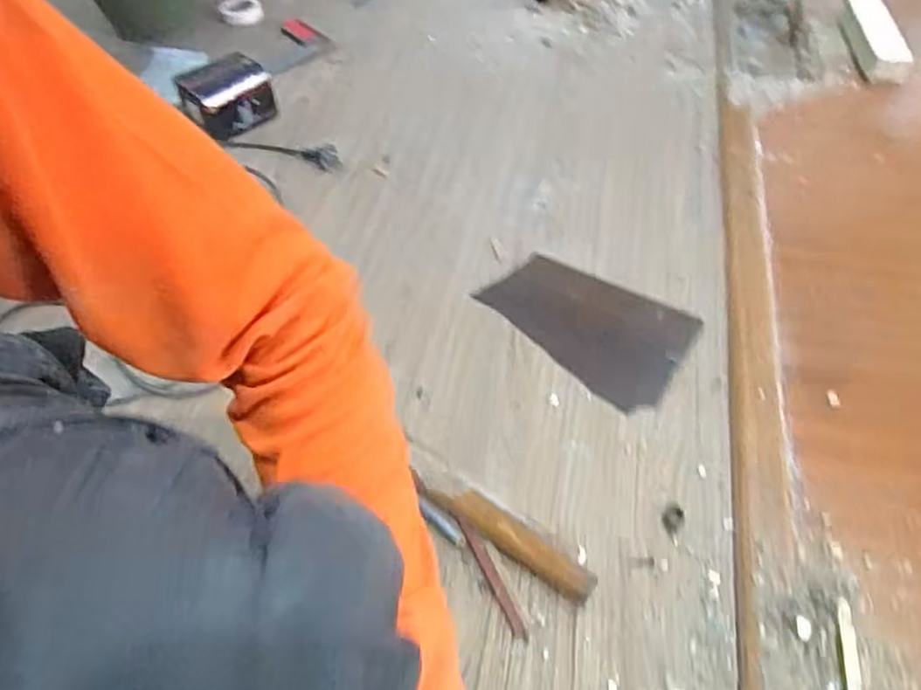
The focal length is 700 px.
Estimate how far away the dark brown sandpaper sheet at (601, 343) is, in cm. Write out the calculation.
Edges: (480, 289), (661, 398)
Physical size: about 24.8 cm
Size in pixels = sqrt((661 - 480)^2 + (398 - 289)^2) = 211 px
Distance = focal length * physical size / size in pixels = 700 * 24.8 / 211 = 82.3 cm
